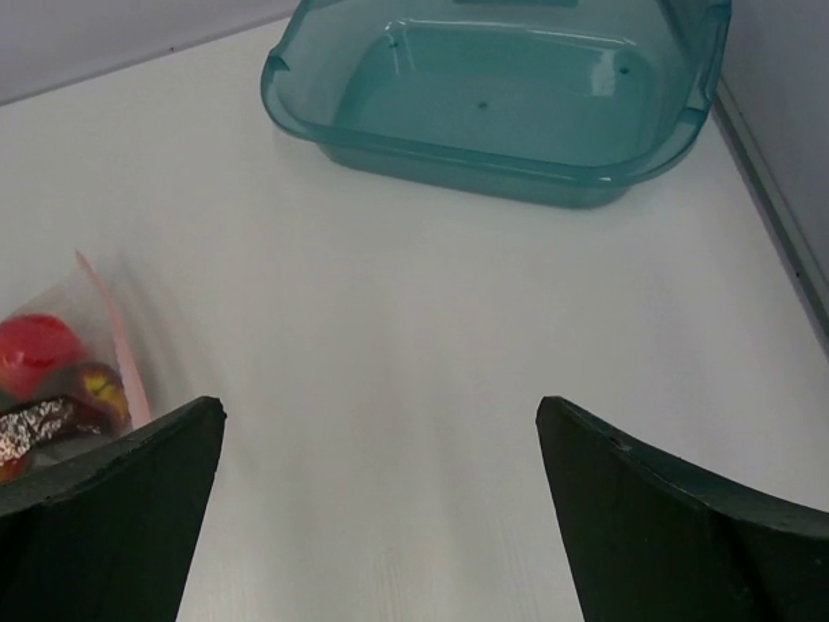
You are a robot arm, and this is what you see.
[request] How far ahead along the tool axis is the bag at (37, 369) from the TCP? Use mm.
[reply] 182 mm
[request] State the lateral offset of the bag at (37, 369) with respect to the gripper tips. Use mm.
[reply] left 292 mm
